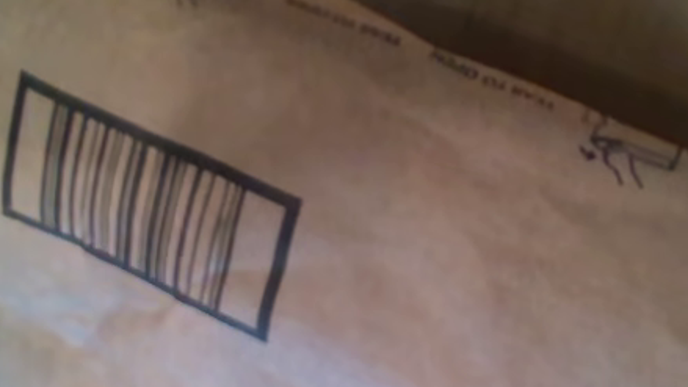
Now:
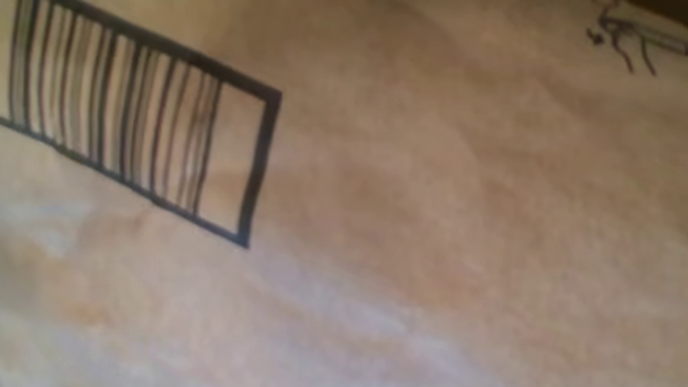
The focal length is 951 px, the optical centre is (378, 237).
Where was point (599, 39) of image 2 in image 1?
[591, 156]
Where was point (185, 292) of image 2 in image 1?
[203, 381]
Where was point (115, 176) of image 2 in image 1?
[140, 274]
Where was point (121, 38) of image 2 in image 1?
[151, 149]
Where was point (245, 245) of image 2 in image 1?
[263, 338]
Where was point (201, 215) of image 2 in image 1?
[222, 310]
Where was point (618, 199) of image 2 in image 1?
[613, 299]
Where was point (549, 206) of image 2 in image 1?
[550, 304]
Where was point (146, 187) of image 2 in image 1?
[170, 284]
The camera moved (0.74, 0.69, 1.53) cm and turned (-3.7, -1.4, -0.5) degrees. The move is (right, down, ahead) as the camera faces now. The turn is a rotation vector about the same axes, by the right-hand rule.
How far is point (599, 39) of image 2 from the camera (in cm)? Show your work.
Same point in image 1: (591, 156)
Lens distortion: small
Corrected for the turn = (591, 156) rotated by (3.7, 1.4, 0.5) degrees = (618, 95)
Shift in y = 95 - 39 = 56 px
Pixels from centre = 95 - 237 = -142 px
Depth = (focal length * move down - pixels from centre * move ahead) / shift = (951 * 0.69 - (-142) * 1.53) / 56 = (656.19 - (-217.26)) / 56 = 873.45 / 56 = 15.6 cm
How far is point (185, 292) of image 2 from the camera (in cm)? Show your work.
Same point in image 1: (203, 381)
Lens distortion: small
Corrected for the turn = (203, 381) rotated by (3.7, 1.4, 0.5) degrees = (227, 317)
Shift in x = 227 - 185 = 42 px
Pixels from centre = 227 - 378 = -151 px
Depth = (focal length * move right - pixels from centre * move ahead) / shift = (951 * 0.74 - (-151) * 1.53) / 42 = (703.74 - (-231.03)) / 42 = 934.77 / 42 = 22.3 cm
